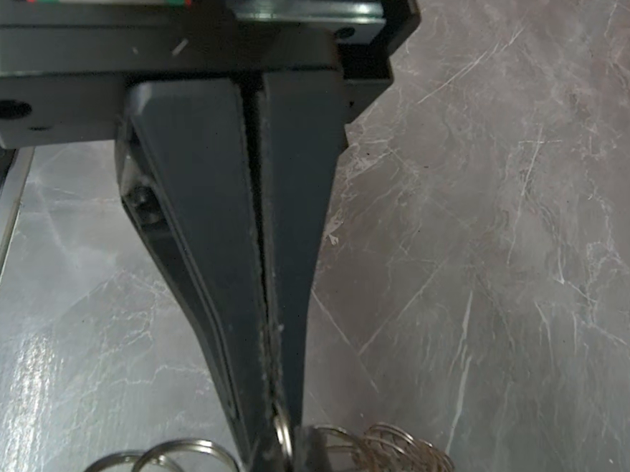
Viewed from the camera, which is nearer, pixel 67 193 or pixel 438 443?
pixel 438 443

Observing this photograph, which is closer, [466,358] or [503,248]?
[466,358]

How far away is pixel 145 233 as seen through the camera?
0.129 m

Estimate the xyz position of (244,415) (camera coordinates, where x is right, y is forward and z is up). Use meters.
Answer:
(-0.015, 0.102, -0.033)

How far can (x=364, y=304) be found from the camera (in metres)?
0.299

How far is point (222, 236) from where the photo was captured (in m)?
0.094

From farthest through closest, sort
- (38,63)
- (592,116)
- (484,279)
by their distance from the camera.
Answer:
1. (592,116)
2. (484,279)
3. (38,63)

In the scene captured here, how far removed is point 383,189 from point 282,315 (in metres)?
0.259

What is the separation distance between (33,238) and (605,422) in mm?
340

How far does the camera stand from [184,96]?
0.286ft

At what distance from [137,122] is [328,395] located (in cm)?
20.9

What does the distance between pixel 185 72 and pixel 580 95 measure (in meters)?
0.464

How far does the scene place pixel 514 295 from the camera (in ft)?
1.056

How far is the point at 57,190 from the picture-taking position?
30.3 centimetres

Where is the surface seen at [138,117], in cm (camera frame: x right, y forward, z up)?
(-3.2, 8.5, 2.0)

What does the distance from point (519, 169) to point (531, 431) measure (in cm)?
18.6

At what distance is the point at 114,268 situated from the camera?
28.2 cm

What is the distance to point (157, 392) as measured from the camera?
0.252 m

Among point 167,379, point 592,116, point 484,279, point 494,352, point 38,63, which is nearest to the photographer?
point 38,63

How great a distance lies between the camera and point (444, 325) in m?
0.301

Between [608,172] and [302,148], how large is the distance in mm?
385

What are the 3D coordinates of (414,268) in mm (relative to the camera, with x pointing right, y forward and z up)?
(62, 319, -18)

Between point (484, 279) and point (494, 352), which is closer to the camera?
point (494, 352)
